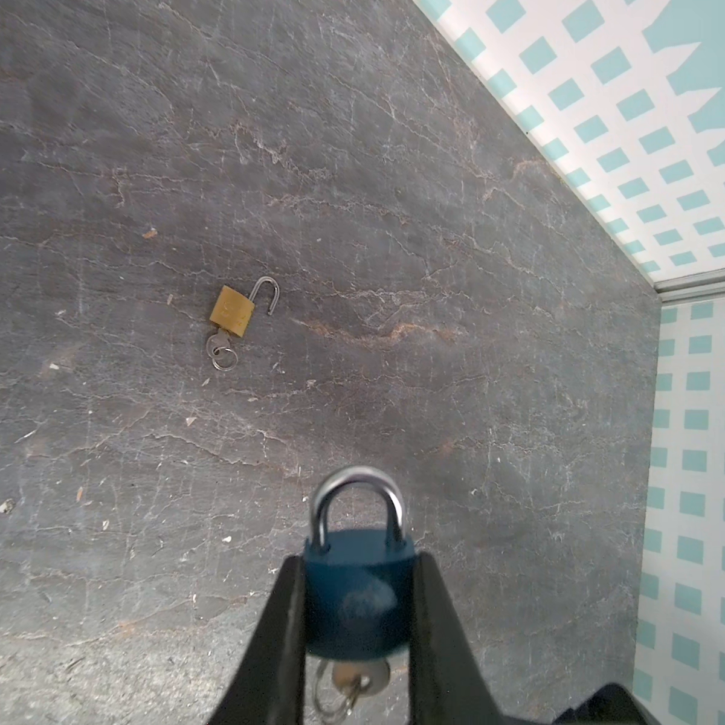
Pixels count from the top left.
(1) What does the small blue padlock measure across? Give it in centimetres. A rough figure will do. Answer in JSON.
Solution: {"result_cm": 2}
